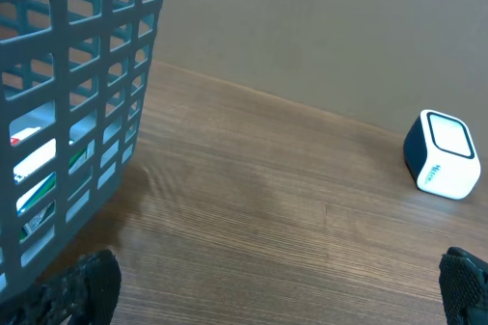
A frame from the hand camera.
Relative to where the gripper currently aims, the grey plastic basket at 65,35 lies 0.10 m to the left and 0.06 m up.
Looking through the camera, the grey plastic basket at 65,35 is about 0.14 m away.
